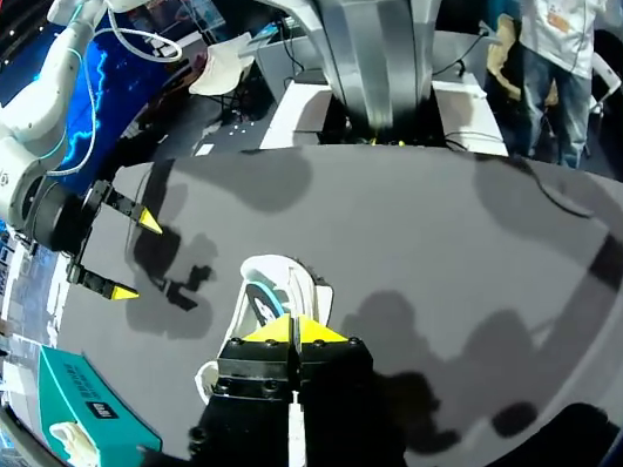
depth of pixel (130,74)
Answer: ~58.5in
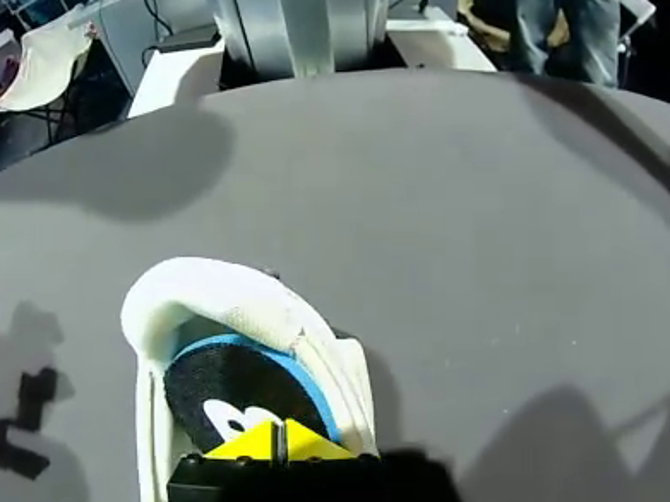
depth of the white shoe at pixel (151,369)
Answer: ~4.2in
